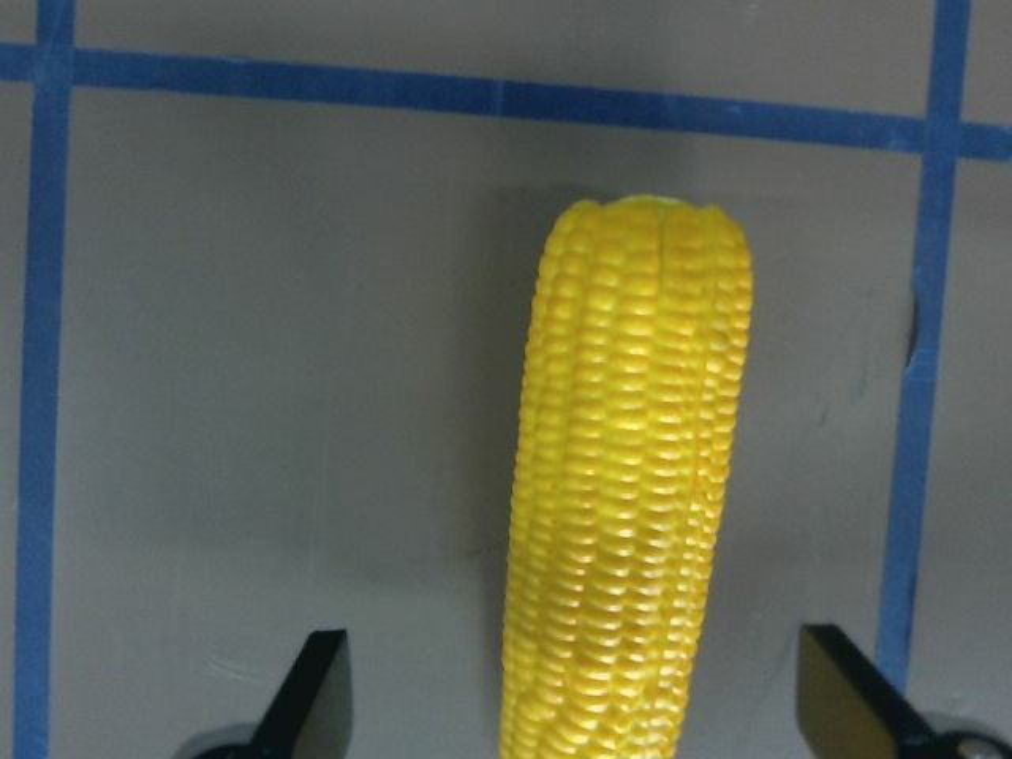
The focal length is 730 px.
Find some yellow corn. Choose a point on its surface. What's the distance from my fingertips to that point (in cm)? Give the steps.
Where the fingertips would meet: at (566, 644), depth ≈ 16.0 cm
Yellow corn: at (638, 339), depth ≈ 15.4 cm
Forward = object depth − fingertip depth = 15.4 − 16.0 = -0.6 cm
Right of the fingertips ≈ 1.5 cm
Down from the fingertips ≈ -6.7 cm
Straight-line distance = √(forward² + right² + down²) = √((-0.6)² + 1.5² + (-6.7)²) = 6.9 cm
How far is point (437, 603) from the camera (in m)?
0.20
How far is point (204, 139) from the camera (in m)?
0.19
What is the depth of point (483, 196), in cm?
19.5
